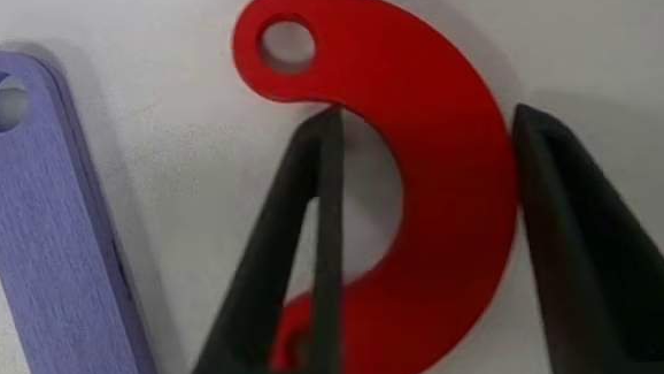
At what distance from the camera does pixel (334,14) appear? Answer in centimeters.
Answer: 11.6 centimeters.
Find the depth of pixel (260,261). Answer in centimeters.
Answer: 9.2 centimeters.
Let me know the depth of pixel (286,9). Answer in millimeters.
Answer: 119 millimeters.
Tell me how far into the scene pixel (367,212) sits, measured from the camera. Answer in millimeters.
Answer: 126 millimeters.
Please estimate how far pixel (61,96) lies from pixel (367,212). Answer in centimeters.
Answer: 5.6 centimeters.
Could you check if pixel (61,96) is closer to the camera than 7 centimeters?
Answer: No.
